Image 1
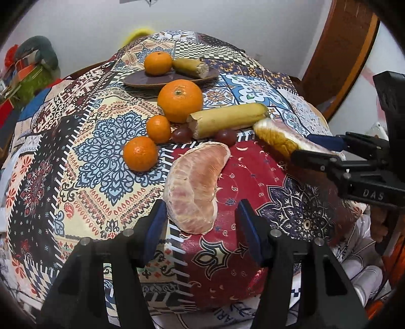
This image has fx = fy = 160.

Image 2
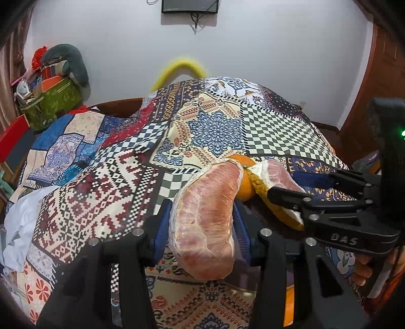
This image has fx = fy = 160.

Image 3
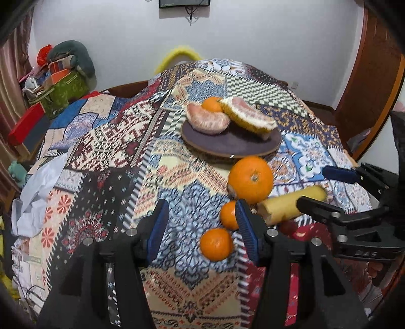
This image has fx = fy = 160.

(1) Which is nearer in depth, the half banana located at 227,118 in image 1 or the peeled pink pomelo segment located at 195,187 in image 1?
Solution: Should be the peeled pink pomelo segment.
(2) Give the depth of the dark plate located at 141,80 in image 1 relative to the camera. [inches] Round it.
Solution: About 10 inches.
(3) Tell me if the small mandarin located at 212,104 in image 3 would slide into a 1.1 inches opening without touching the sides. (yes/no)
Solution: No.
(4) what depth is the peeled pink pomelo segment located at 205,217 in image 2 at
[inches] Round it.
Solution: Its depth is about 4 inches.
